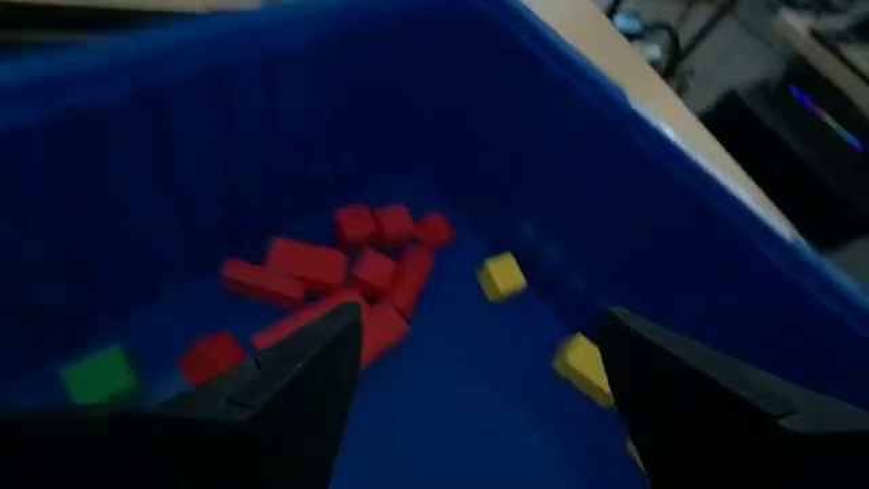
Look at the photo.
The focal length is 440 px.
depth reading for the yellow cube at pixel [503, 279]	40 cm
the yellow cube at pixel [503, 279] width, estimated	4 cm
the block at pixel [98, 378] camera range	27 cm
